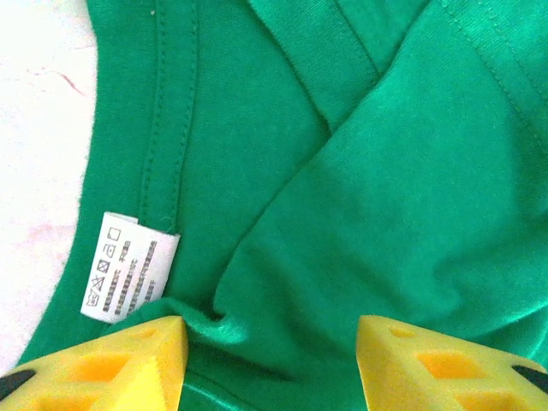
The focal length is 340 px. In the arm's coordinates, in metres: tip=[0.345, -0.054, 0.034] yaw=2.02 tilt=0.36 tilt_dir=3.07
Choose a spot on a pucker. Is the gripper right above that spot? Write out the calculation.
Pucker: at (223, 321)
Going straight down, the gripper lands at: (267, 323)
Offset right in the picture ≈ -0.013 m
Offset up in the picture ≈ 0.003 m
Picture right, in the arm's axes = (cos(yaw), sin(yaw)) = (cos(2.02), sin(2.02)) = (-0.434, 0.901)
Picture up, in the arm's axes = (-sin(yaw), cos(yaw)) = (-0.901, -0.434)
Move = offset right * picture right + offset up * picture up = -0.013 * (-0.434, 0.901) + 0.003 * (-0.901, -0.434) = (0.003, -0.013) m
Target = tip + move = (0.345, -0.054) + (0.003, -0.013) = (0.348, -0.067) m
Length of the move = sqrt(0.003^2 + (-0.013)^2) = 0.013 m
Lined up (within 0.02 m)? 0.013 < 0.02, so yes
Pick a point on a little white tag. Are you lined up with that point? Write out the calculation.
Little white tag: at (129, 274)
Going straight down, the gripper lands at: (267, 323)
Offset right in the picture ≈ -0.039 m
Offset up in the picture ≈ 0.016 m
Picture right, in the arm's axes = (cos(yaw), sin(yaw)) = (cos(2.02), sin(2.02)) = (-0.434, 0.901)
Picture up, in the arm's axes = (-sin(yaw), cos(yaw)) = (-0.901, -0.434)
Move = offset right * picture right + offset up * picture up = -0.039 * (-0.434, 0.901) + 0.016 * (-0.901, -0.434) = (0.003, -0.042) m
Target = tip + move = (0.345, -0.054) + (0.003, -0.042) = (0.348, -0.096) m
Length of the move = sqrt(0.003^2 + (-0.042)^2) = 0.042 m
Lined up (within 0.02 m)? 0.042 >= 0.02, so no
